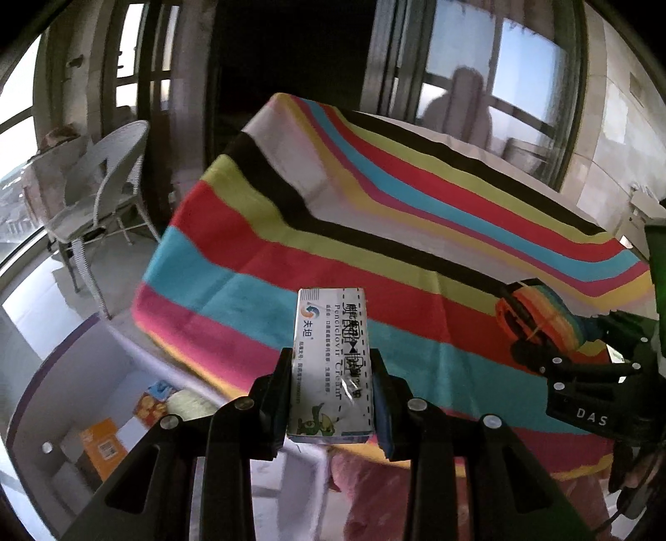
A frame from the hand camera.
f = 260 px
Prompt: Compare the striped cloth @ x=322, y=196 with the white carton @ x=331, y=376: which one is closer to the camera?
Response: The white carton.

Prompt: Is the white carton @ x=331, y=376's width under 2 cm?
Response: No.

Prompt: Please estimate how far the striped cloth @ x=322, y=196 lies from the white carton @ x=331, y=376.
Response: 33 cm.

